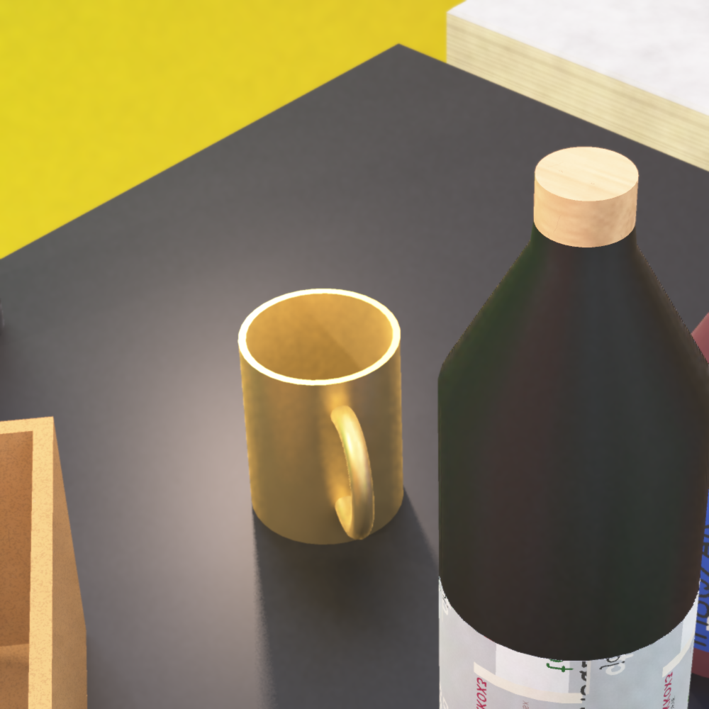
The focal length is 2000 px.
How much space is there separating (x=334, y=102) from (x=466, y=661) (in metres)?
0.64

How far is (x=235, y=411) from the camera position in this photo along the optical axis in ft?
3.28

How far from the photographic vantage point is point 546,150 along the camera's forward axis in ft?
3.91

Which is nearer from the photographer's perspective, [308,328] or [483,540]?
[483,540]

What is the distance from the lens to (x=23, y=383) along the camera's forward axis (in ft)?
3.36

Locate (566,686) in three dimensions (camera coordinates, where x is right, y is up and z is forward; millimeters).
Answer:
(69, -108, 649)

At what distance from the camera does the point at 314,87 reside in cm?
278.0

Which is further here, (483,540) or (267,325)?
(267,325)

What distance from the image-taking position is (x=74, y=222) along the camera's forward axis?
114.5 centimetres

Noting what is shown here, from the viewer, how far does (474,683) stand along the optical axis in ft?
2.20

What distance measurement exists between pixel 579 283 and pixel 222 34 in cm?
238.4

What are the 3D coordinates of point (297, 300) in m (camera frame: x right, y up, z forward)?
(-0.026, 0.025, 0.920)

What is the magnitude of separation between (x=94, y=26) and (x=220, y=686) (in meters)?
2.21

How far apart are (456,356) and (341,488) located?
0.928 feet

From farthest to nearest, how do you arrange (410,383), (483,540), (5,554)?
(410,383), (5,554), (483,540)

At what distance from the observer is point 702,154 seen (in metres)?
1.72

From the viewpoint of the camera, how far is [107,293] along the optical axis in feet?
3.57

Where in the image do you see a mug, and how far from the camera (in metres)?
[323,417], 0.875 metres
